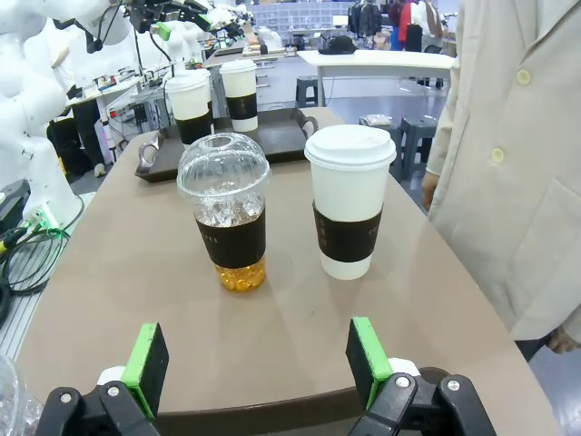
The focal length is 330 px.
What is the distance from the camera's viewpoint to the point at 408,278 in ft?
1.242

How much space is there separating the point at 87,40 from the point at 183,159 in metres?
0.576

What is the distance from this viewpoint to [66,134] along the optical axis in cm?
271.4

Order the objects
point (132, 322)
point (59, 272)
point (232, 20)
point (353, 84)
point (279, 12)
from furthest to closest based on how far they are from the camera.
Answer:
point (279, 12) > point (353, 84) > point (232, 20) > point (59, 272) > point (132, 322)

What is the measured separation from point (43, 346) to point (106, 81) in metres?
2.312

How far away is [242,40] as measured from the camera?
2644 millimetres

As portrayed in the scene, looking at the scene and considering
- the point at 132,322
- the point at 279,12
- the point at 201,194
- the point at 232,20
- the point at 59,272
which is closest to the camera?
the point at 201,194

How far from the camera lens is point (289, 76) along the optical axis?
4752mm

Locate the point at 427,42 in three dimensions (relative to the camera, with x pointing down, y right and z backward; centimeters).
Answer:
(-303.5, 225.0, -449.9)

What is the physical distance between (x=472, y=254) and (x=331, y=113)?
607 millimetres

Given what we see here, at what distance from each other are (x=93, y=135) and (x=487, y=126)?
10.947ft

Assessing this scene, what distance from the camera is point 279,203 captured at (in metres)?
0.532

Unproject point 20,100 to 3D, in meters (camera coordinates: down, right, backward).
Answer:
(-0.315, -0.677, -0.572)

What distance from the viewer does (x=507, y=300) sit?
37.7 centimetres

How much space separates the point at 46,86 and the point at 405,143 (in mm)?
2177

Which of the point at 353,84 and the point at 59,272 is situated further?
the point at 353,84

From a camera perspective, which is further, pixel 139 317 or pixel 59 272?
pixel 59 272

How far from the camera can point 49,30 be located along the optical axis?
7.455 feet

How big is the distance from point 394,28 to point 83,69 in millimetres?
5736

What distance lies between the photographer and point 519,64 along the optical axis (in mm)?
280

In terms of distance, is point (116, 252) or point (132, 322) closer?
point (132, 322)

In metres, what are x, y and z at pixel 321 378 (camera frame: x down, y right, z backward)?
(0.143, 0.029, -0.286)

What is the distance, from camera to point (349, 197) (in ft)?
1.012
